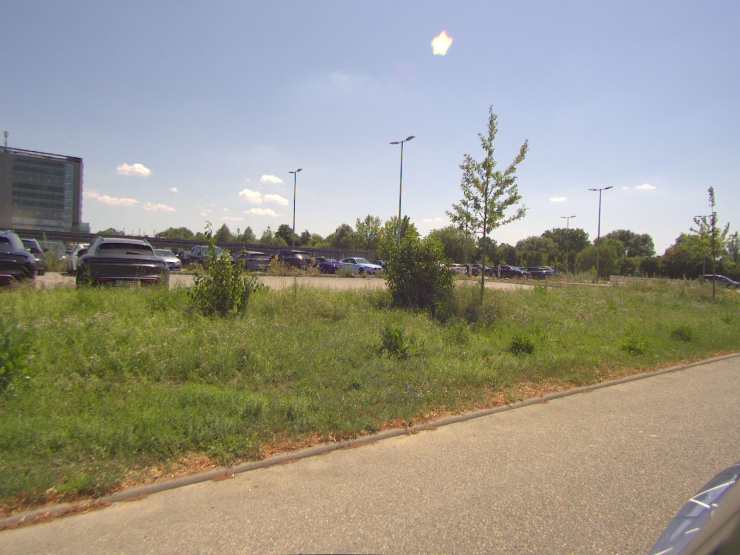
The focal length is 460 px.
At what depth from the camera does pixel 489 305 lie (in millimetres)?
10442

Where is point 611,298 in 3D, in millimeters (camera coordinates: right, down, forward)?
(8530, 716, 16991)

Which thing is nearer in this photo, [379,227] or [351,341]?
[351,341]

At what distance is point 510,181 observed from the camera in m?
10.5

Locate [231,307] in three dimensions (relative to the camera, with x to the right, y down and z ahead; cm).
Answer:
(-240, 50, 777)

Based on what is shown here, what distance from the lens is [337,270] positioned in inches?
1280

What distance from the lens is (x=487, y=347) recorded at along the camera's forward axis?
7524 millimetres

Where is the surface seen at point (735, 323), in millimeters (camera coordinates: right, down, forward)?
(9164, 1100, 12311)

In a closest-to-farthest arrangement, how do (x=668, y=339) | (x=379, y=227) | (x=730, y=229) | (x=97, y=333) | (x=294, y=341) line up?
(x=97, y=333)
(x=294, y=341)
(x=668, y=339)
(x=730, y=229)
(x=379, y=227)

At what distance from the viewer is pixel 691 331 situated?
33.7ft

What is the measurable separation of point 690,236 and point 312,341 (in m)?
20.2

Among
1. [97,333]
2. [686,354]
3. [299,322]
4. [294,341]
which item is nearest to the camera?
[97,333]

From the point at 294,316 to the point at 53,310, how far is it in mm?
3903

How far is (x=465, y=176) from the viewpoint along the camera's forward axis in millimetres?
11007

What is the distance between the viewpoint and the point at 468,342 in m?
7.83

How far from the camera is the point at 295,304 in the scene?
8.64 m

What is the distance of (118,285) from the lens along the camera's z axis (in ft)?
29.1

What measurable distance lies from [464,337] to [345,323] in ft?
6.89

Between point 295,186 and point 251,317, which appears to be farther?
point 295,186

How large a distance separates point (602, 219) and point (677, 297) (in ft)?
123

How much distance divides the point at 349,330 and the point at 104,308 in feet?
13.5

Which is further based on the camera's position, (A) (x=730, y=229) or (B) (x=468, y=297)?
(A) (x=730, y=229)

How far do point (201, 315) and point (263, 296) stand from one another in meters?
1.60
